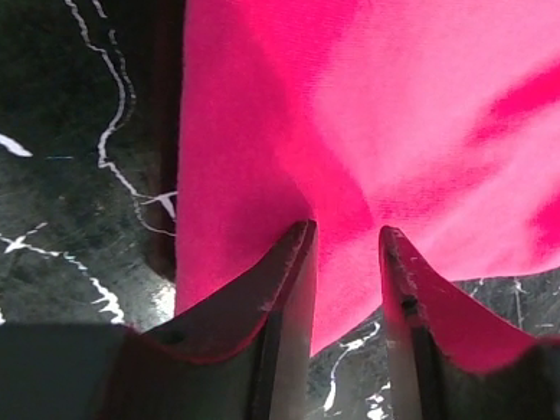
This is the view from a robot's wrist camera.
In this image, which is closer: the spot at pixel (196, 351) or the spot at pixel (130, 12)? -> the spot at pixel (196, 351)
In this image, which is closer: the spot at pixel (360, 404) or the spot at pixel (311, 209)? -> the spot at pixel (311, 209)
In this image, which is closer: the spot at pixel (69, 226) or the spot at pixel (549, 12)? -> the spot at pixel (549, 12)
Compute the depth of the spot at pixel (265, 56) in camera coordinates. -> roughly 12.1 cm
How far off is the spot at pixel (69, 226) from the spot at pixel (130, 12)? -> roughly 5.9 cm
